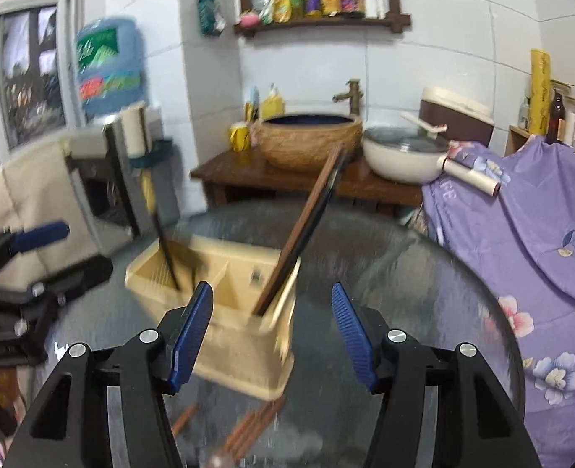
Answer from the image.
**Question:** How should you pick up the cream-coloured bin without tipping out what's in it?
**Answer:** Keep it upright and lift slowly

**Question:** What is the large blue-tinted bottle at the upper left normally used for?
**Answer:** Holding drinking water

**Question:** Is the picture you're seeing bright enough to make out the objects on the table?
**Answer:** Yes, the scene is well lit and the objects on the table are easy to make out.

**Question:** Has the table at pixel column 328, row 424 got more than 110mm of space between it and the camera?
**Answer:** yep

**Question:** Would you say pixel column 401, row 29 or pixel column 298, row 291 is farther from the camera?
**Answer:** pixel column 401, row 29

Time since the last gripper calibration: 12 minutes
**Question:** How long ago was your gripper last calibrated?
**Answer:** 12 minutes ago

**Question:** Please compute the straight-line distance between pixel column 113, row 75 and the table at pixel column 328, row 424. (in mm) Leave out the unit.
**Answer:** 1076

